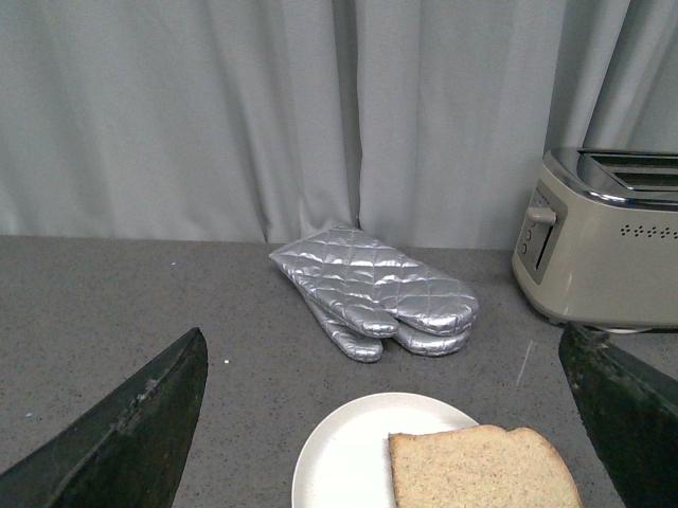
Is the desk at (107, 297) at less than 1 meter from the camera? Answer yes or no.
yes
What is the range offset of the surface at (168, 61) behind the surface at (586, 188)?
0.097 meters
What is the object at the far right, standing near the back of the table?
A cream and silver toaster
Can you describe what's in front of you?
You are looking at a dark grey tabletop with a light grey curtain hanging behind it. A slice of bread rests on a white plate near the bottom, shiny silver quilted oven mitts lie behind it, and a cream toaster stands at the right. Two dark gripper fingers come into view from the left and right edges.
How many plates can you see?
There is one plate.
